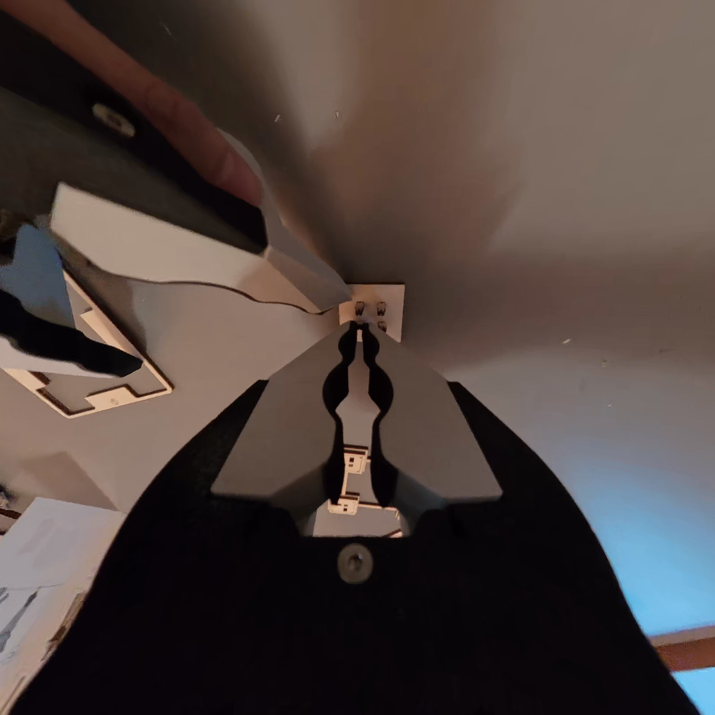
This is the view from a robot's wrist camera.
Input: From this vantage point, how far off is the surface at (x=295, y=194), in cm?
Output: Approx. 12.4 cm.
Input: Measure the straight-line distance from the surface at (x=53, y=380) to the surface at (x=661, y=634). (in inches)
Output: Approx. 28.0 in.
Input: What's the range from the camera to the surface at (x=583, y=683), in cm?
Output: Approx. 3.9 cm.
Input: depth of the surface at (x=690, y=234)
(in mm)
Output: Approx. 124 mm.
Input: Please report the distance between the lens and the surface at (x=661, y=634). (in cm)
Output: Approx. 39.0 cm.
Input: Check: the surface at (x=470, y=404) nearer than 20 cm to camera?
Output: Yes.
